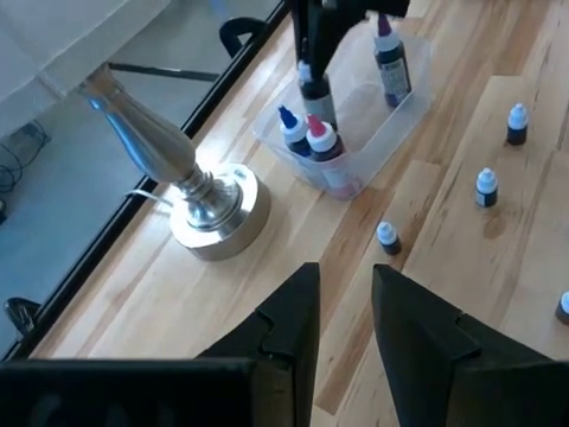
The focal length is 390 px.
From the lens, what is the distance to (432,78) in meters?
0.500

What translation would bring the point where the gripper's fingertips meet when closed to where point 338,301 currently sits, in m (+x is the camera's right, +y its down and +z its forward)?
(0.036, 0.070, 0.282)

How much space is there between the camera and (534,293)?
31.6 centimetres

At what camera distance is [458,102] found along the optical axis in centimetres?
46.0

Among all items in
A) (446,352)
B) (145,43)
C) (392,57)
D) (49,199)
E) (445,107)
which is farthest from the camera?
(145,43)

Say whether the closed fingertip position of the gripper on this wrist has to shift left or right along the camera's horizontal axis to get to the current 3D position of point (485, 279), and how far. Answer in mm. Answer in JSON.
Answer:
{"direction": "right", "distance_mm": 167}

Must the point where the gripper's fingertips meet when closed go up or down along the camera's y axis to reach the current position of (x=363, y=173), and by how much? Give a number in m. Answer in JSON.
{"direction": "up", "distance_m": 0.066}

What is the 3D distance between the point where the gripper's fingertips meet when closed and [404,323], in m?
0.032

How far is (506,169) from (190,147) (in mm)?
338

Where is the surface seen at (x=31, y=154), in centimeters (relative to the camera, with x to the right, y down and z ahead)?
(-184.9, -43.0, 295.2)

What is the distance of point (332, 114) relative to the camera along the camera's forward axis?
1.409 ft

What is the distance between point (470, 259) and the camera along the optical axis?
35.5 centimetres

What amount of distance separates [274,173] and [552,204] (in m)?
0.328

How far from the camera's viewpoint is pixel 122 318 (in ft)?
1.641

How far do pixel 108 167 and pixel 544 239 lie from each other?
8.193 ft

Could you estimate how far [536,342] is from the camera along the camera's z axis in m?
0.297

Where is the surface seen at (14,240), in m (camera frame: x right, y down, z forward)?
(-1.614, 0.161, 2.419)

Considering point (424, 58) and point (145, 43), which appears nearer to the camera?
point (424, 58)

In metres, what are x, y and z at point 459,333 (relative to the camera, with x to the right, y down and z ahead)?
(0.031, 0.021, 0.065)

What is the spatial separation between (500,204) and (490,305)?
107mm

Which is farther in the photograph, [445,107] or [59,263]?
[59,263]

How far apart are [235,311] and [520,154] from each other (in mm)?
355

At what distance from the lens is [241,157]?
574mm

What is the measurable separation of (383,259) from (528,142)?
0.662ft

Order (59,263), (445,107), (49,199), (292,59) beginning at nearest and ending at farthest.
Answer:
(445,107), (292,59), (59,263), (49,199)

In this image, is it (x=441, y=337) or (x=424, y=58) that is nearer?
(x=441, y=337)

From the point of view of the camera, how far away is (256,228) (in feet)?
1.551
